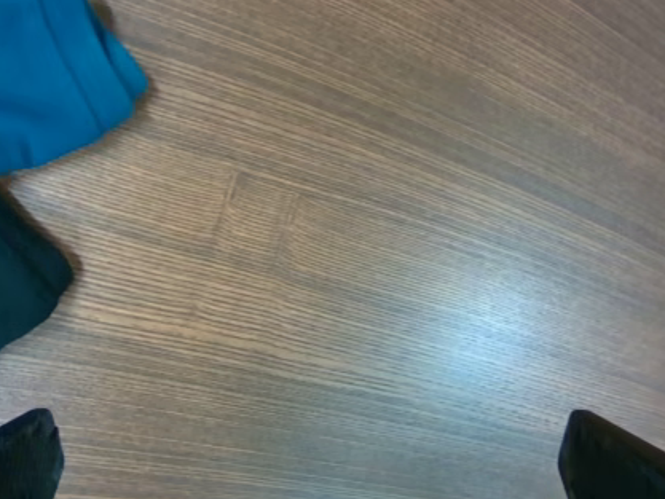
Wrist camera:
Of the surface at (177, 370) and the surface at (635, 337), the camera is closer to the surface at (177, 370).
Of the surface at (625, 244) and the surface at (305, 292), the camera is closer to the surface at (305, 292).
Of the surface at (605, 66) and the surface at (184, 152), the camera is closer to the surface at (184, 152).
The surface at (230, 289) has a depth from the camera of 0.28 m.
